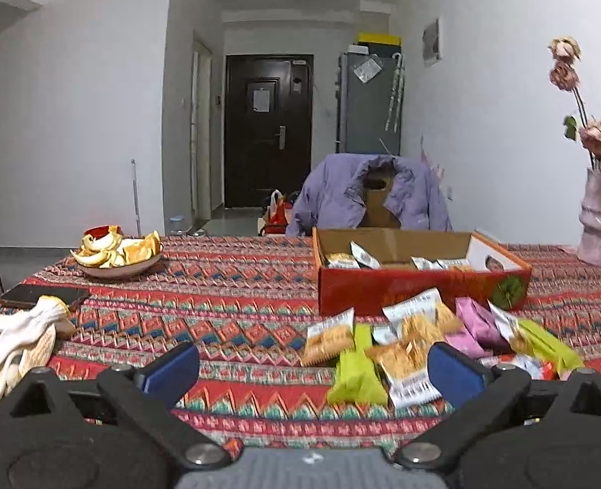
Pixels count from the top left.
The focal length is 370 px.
measured depth of pixel (x=349, y=150): 3.17 m
which nearer pixel (x=534, y=199) or pixel (x=105, y=140): pixel (x=534, y=199)
pixel (x=208, y=189) to pixel (x=56, y=54) depth separation: 1.91 m
pixel (x=534, y=199) distance from pixel (x=349, y=150): 2.12 m
farther target (pixel (x=99, y=71), pixel (x=211, y=6)): pixel (x=211, y=6)
